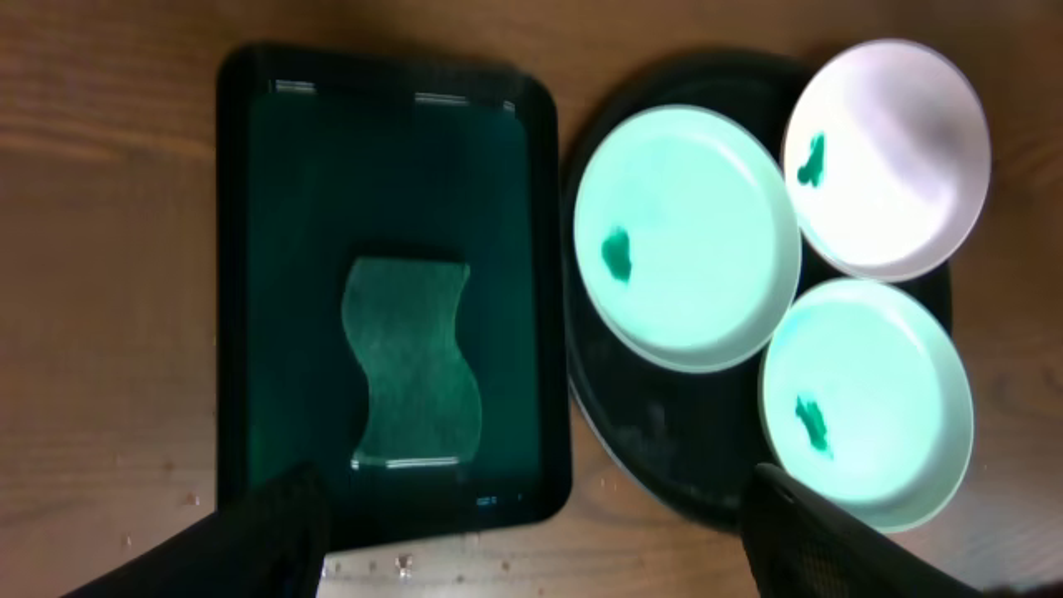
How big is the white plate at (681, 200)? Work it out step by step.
Real size ≈ 18.4 cm
Opposite edges: (643, 112), (728, 365)
Size in pixels = √((728 - 643)² + (365 - 112)²) = 267 px
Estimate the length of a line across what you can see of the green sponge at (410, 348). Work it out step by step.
Real size ≈ 11.4 cm
Opposite edges: (404, 260), (419, 465)
Size in pixels = √((419 - 404)² + (465 - 260)²) = 206 px
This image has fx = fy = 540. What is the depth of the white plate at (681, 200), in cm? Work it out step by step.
Distance from the camera = focal length · real size / size in pixels = 540 · 18.4 / 267 = 37.2 cm
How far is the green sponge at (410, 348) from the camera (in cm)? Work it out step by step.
Distance from the camera = focal length · real size / size in pixels = 540 · 11.4 / 206 = 29.9 cm
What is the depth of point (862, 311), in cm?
42.2
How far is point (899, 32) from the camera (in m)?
0.49
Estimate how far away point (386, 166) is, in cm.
33.3
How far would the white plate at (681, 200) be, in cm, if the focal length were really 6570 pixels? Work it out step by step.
Distance from the camera = focal length · real size / size in pixels = 6570 · 18.4 / 267 = 452.8 cm
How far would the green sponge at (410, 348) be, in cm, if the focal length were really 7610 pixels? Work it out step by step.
Distance from the camera = focal length · real size / size in pixels = 7610 · 11.4 / 206 = 421.1 cm
